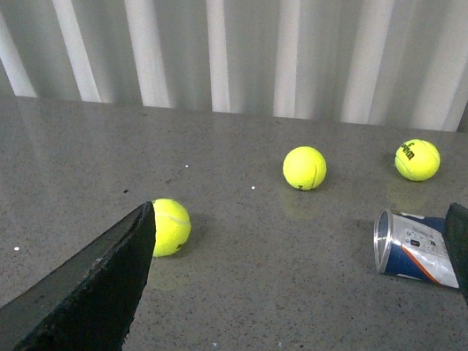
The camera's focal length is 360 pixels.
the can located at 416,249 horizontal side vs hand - Right.
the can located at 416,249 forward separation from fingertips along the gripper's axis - 8in.
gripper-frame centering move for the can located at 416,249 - Right 6in and down 9in.
